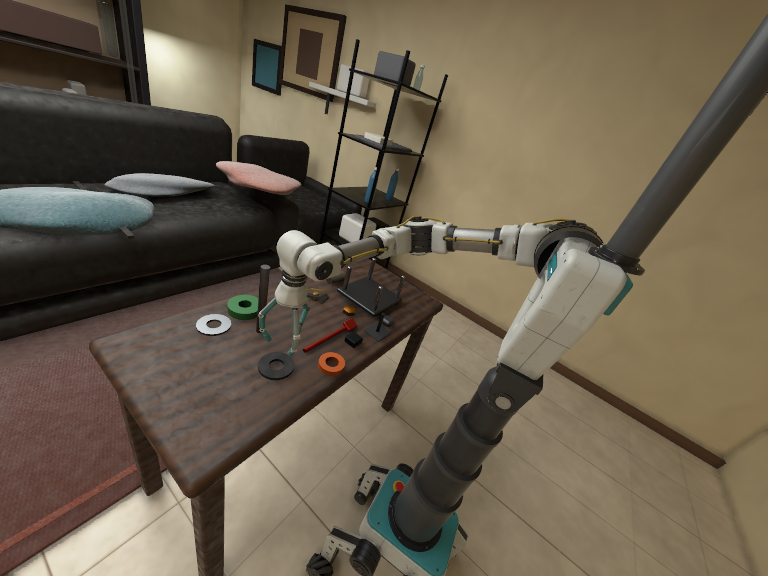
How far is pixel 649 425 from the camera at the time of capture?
94.78 inches

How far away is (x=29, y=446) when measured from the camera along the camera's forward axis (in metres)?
1.242

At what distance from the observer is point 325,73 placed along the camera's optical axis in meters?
3.294

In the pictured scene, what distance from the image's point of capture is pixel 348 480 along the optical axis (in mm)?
1484

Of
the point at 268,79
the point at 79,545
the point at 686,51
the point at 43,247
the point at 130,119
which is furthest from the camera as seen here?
the point at 268,79

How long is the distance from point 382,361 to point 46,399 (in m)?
1.754

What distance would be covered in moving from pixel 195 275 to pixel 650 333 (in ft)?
11.274

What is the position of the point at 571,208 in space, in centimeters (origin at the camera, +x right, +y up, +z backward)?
(145.5, 61.7, -236.1)

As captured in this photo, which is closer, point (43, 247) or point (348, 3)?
point (43, 247)

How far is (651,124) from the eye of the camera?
1.982m

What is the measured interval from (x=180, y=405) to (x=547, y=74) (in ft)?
9.532

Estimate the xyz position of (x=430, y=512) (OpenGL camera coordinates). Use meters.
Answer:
(0.137, -0.659, -0.893)

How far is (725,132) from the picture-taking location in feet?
1.352

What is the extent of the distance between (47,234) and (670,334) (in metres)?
3.926

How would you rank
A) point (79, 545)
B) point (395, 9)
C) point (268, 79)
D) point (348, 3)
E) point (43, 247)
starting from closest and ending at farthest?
point (79, 545), point (43, 247), point (395, 9), point (348, 3), point (268, 79)

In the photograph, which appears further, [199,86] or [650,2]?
[199,86]

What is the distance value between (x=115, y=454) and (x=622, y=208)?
10.675ft

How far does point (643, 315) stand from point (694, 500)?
1.201 metres

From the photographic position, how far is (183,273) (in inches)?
88.08

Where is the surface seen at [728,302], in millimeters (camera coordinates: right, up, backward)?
(2267, -95, -2002)

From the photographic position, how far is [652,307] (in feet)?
7.348

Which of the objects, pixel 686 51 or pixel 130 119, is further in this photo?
pixel 130 119

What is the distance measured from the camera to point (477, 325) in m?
3.010
